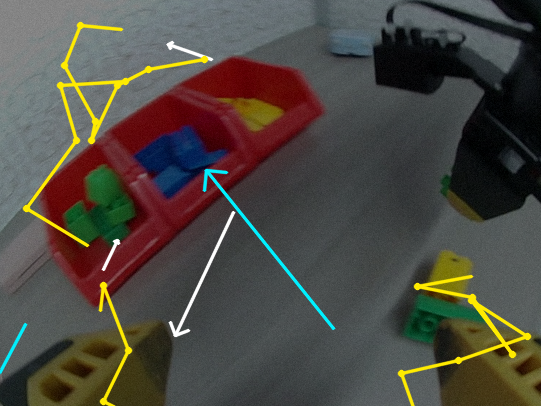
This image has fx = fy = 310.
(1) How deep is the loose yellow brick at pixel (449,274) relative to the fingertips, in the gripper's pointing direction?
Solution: about 4.2 inches
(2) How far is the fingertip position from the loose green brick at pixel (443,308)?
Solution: about 6.3 inches
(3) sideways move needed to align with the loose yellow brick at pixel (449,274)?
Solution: right by 4.9 inches
